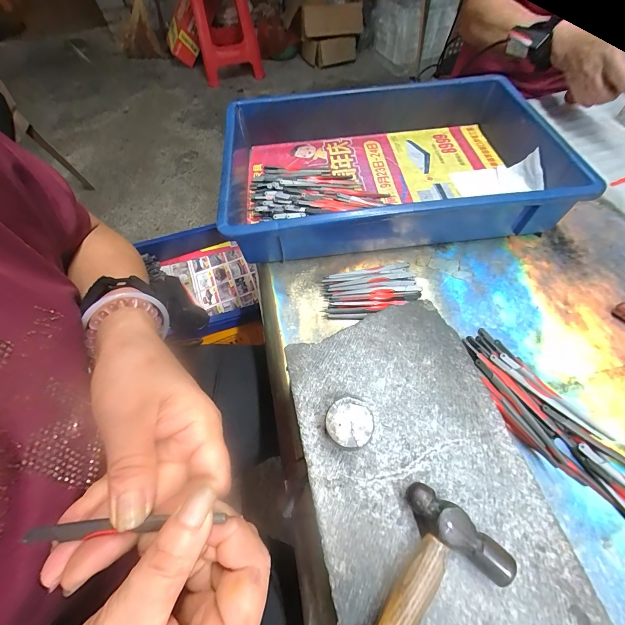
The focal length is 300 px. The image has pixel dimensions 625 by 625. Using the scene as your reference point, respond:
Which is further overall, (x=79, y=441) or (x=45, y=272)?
(x=45, y=272)

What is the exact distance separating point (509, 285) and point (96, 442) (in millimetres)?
427

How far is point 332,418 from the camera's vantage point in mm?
214

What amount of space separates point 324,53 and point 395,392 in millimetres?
2528

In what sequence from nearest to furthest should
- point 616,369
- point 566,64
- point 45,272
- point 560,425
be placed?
point 45,272, point 560,425, point 616,369, point 566,64

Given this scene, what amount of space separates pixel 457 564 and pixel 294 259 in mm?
330

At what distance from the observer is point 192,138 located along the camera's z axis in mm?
1644

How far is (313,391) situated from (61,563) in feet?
0.551

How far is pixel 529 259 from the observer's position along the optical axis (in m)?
0.371

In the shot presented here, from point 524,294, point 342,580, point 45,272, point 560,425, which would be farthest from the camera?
point 524,294

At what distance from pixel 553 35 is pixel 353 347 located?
614mm

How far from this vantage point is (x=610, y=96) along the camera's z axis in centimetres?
47.7

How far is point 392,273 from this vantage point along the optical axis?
361 mm

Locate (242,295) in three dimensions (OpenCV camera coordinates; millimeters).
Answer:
(-167, -40, 712)

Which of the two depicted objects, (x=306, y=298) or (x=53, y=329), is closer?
(x=53, y=329)

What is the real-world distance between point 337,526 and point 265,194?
1.299 ft

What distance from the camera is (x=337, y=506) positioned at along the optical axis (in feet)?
0.671

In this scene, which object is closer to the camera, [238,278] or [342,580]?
[342,580]

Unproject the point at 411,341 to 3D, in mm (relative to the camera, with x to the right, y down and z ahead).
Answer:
(87, 26, 262)

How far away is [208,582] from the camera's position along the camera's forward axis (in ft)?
0.507

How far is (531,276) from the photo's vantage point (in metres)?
0.358

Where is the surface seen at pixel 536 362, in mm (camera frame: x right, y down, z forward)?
(229, 51, 305)

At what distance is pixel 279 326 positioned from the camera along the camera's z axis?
347mm
